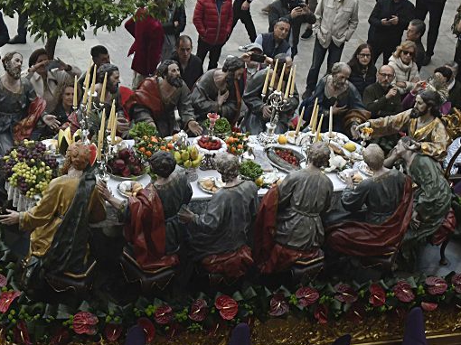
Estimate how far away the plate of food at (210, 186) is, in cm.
1167.2
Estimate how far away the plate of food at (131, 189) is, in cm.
1149.2
